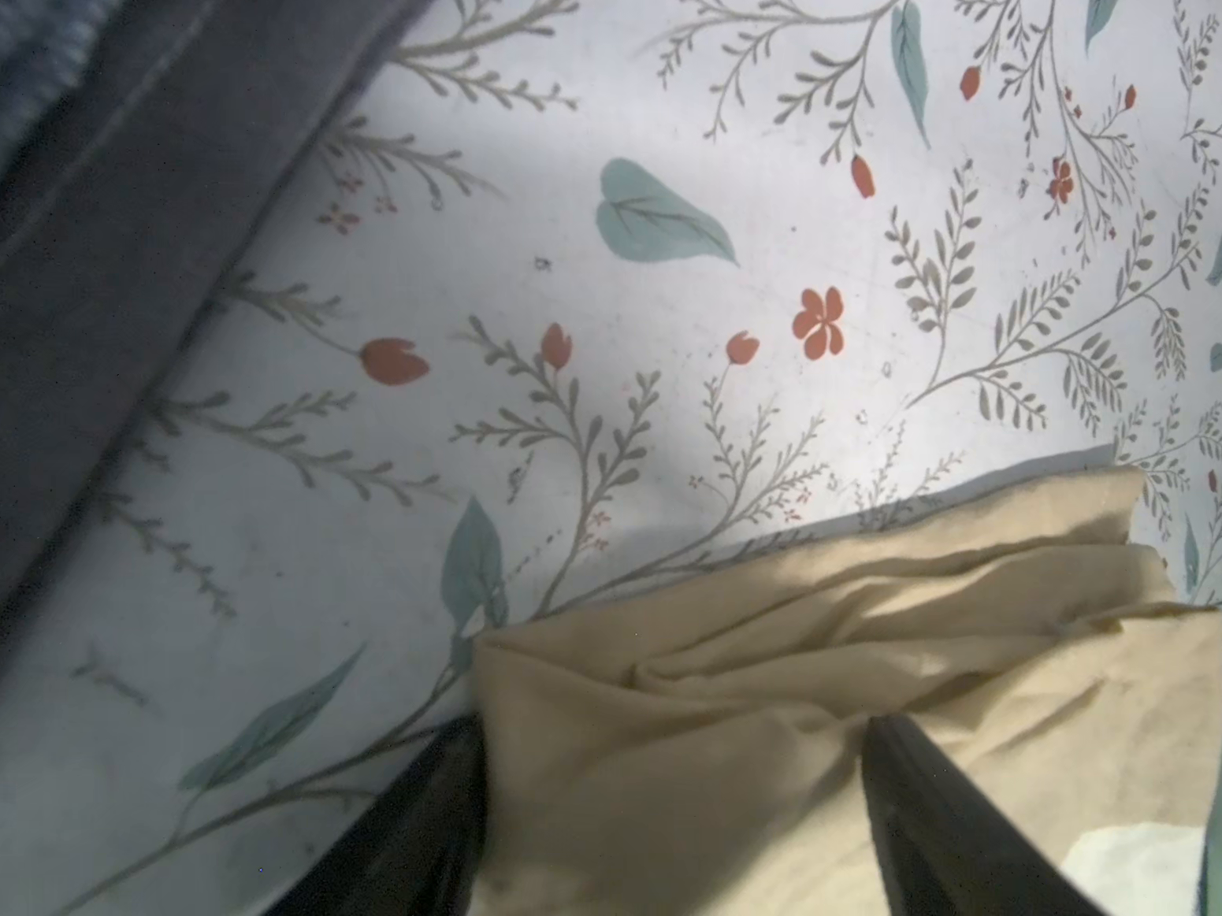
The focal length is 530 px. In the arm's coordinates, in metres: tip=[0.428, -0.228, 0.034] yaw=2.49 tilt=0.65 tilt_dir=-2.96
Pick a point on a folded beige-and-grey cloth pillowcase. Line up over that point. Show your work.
Folded beige-and-grey cloth pillowcase: pixel (816, 624)
Going straight down, the gripper lands at: (661, 727)
Offset right in the picture: about 0.043 m
Offset up in the picture: about 0.009 m
Picture right, in the arm's axes = (cos(yaw), sin(yaw)) = (cos(2.49), sin(2.49)) = (-0.795, 0.606)
Picture up, in the arm's axes = (-sin(yaw), cos(yaw)) = (-0.606, -0.795)
Move = offset right * picture right + offset up * picture up = 0.043 * (-0.795, 0.606) + 0.009 * (-0.606, -0.795) = (-0.040, 0.019) m
Target = tip + move = (0.428, -0.228) + (-0.040, 0.019) = (0.388, -0.209) m
Distance to move = sqrt((-0.040)^2 + 0.019^2) = 0.044 m
Lined up already (within 0.02 m)? 0.044 >= 0.02, so no
